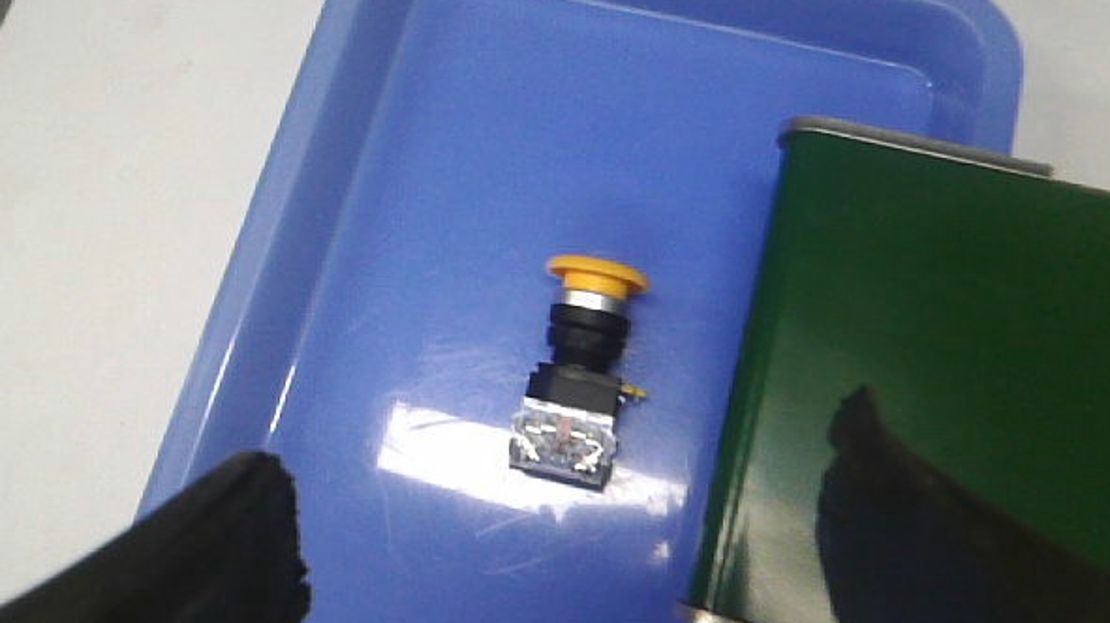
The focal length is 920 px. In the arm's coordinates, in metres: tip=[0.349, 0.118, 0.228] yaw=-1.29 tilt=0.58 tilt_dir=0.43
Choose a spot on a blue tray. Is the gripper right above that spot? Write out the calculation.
Blue tray: pixel (538, 79)
Where the gripper would land: (592, 522)
Offset right in the picture ≈ -0.026 m
Offset up in the picture ≈ 0.173 m
Picture right, in the arm's axes = (cos(yaw), sin(yaw)) = (cos(-1.29), sin(-1.29)) = (0.277, -0.961)
Picture up, in the arm's axes = (-sin(yaw), cos(yaw)) = (0.961, 0.277)
Move = offset right · picture right + offset up · picture up = -0.026 · (0.277, -0.961) + 0.173 · (0.961, 0.277) = (0.159, 0.073) m
Goal = tip + move = (0.349, 0.118) + (0.159, 0.073) = (0.508, 0.191) m
Length of the move = √(0.159² + 0.073²) = 0.175 m
Lined up (within 0.02 m)? 0.175 ≥ 0.02, so no
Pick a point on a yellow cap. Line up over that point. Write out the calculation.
Yellow cap: pixel (583, 273)
Where the gripper would land: (592, 522)
Offset right in the picture ≈ -0.004 m
Offset up in the picture ≈ 0.083 m
Picture right, in the arm's axes = (cos(yaw), sin(yaw)) = (cos(-1.29), sin(-1.29)) = (0.277, -0.961)
Picture up, in the arm's axes = (-sin(yaw), cos(yaw)) = (0.961, 0.277)
Move = offset right · picture right + offset up · picture up = -0.004 · (0.277, -0.961) + 0.083 · (0.961, 0.277) = (0.079, 0.027) m
Goal = tip + move = (0.349, 0.118) + (0.079, 0.027) = (0.428, 0.145) m
Length of the move = √(0.079² + 0.027²) = 0.083 m
Lined up to begin with (within 0.02 m)? 0.083 ≥ 0.02, so no
